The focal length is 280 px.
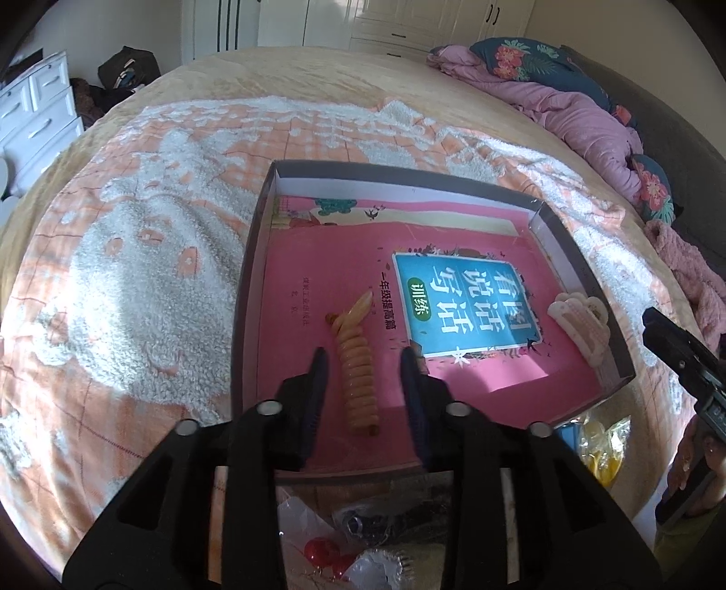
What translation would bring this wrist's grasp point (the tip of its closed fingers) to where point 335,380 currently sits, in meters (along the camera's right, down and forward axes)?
(-0.015, 0.017, 0.022)

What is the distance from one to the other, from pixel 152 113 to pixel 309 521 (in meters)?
0.634

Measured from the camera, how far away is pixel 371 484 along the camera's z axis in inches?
4.86

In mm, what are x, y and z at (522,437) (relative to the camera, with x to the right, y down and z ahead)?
(48, 44, 65)

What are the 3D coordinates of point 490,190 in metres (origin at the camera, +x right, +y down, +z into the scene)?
(0.134, -0.105, 0.260)

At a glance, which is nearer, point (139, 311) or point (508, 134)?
point (139, 311)

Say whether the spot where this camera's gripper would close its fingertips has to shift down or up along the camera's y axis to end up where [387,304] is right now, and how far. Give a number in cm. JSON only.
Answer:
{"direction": "up", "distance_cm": 2.5}

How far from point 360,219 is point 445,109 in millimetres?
527

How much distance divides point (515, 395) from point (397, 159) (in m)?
0.289

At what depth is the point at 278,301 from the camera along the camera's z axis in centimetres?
17.5

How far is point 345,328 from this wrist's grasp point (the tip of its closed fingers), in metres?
0.032

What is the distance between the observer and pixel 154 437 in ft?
0.348

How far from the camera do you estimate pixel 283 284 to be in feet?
0.600

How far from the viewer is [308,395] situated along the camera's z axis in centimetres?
8.5

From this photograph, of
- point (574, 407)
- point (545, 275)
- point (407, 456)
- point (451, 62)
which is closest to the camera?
point (407, 456)

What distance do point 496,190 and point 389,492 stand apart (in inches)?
11.24

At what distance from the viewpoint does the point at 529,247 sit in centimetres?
26.8

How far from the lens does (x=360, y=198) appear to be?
0.250m

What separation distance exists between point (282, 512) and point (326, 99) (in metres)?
0.576

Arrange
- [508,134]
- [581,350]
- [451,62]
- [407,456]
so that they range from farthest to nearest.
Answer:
1. [451,62]
2. [508,134]
3. [581,350]
4. [407,456]

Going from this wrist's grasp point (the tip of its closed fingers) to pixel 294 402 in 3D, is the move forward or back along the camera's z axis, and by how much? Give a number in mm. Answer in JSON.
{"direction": "back", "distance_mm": 49}

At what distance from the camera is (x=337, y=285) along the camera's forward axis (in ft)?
0.621

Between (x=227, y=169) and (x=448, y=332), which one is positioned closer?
(x=448, y=332)

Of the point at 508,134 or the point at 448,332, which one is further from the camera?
the point at 508,134

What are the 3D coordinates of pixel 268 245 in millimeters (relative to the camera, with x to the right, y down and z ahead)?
(-70, -33, 199)

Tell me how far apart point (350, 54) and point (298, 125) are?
1054 millimetres

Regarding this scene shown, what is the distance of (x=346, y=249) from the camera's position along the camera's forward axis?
0.210 meters
